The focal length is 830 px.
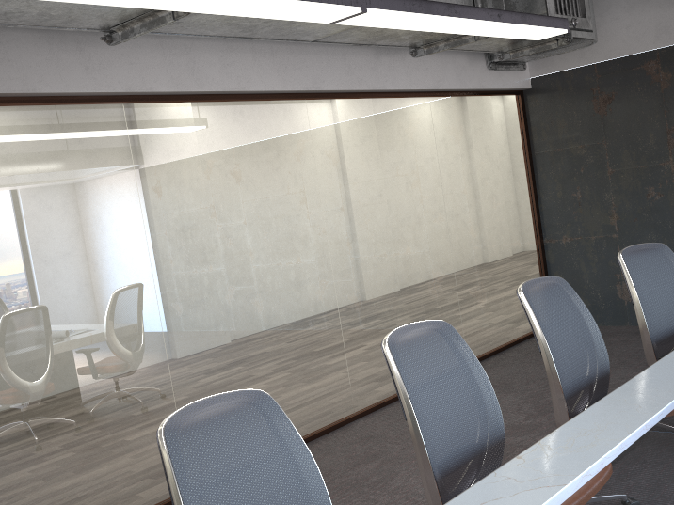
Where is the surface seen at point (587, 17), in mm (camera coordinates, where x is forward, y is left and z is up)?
(6337, -1915, 1796)

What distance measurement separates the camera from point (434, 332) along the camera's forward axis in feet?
10.0

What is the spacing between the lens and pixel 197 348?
17.1 feet

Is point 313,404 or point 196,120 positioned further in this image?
point 313,404

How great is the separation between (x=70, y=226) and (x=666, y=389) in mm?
3173

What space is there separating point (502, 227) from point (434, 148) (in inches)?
48.7

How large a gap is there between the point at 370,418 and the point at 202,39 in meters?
2.94

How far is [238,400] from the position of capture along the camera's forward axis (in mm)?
2381

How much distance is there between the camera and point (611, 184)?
7.92 metres

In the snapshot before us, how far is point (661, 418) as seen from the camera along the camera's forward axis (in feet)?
9.28

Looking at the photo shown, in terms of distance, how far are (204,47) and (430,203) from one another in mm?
2625

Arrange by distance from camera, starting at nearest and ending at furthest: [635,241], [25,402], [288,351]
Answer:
1. [25,402]
2. [288,351]
3. [635,241]

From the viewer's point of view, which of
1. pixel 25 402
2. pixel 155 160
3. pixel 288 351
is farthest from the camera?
pixel 288 351

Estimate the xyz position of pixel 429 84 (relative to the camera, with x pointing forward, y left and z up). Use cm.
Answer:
(703, -78, 142)

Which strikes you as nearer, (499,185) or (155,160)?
(155,160)

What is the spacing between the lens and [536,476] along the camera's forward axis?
2481mm

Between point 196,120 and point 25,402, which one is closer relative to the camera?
point 25,402

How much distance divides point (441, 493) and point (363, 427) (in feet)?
10.6

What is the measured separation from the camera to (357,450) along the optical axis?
5.47 metres

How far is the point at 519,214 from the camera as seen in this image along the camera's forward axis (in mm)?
8218

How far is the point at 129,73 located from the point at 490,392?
2927 mm

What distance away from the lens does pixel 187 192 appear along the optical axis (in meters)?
5.24

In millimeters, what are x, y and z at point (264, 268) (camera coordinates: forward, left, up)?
(5666, 493, -109)
